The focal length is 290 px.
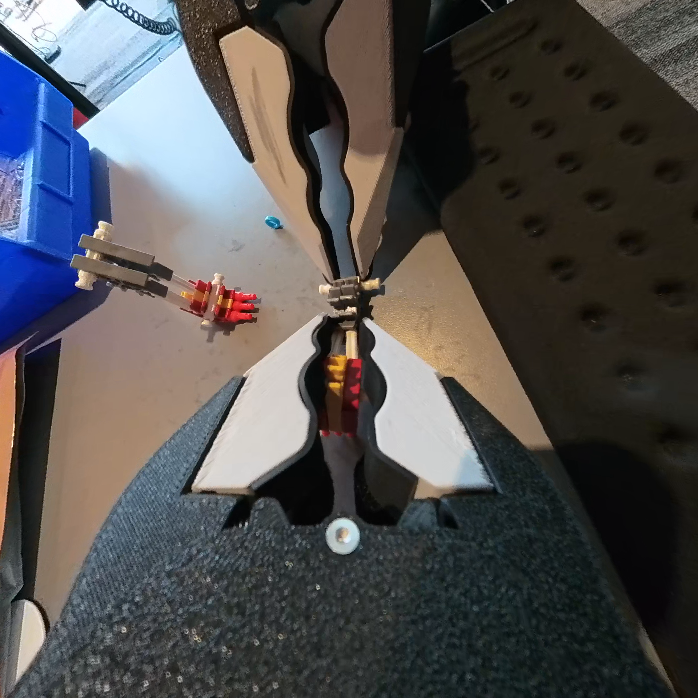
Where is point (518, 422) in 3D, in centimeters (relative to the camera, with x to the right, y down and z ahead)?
(7.1, 3.1, 12.2)

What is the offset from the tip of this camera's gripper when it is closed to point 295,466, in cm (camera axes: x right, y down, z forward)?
(-1.2, 4.3, -8.4)

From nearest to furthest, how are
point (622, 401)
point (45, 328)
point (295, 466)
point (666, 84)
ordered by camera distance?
point (295, 466), point (622, 401), point (666, 84), point (45, 328)

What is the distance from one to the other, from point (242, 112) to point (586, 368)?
0.164 m

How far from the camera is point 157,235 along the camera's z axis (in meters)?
0.238

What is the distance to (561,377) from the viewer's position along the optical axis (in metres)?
0.105

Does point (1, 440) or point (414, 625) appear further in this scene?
point (1, 440)

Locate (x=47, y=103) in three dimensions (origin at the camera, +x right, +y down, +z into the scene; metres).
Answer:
(-0.268, -0.218, 0.260)

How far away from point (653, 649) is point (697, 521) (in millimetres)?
48

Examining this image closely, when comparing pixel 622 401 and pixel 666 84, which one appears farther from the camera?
pixel 666 84

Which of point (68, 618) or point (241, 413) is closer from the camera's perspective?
point (68, 618)

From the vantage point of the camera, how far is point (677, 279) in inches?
3.91

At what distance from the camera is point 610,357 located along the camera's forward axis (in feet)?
0.328

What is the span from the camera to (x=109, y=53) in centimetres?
214.4

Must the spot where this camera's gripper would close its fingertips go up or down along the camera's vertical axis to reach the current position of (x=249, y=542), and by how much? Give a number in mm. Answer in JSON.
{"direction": "down", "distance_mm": 49}

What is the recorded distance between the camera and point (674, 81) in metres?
0.811

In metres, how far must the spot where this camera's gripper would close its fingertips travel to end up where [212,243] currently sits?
0.132

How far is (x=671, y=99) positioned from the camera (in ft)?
0.376

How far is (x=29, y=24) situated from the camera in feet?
8.156

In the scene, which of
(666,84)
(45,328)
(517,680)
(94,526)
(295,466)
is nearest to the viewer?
(517,680)

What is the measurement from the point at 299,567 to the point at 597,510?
4.21 inches

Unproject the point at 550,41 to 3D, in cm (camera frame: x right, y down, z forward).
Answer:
(9.5, -14.4, 13.8)

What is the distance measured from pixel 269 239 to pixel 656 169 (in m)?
0.189

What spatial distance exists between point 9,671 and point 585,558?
31.9 cm

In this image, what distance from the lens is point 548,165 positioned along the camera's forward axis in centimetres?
12.4

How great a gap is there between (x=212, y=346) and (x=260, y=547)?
162mm

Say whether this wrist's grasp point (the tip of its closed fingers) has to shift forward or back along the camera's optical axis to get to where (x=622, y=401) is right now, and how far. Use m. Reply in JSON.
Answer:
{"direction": "back", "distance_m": 0.056}
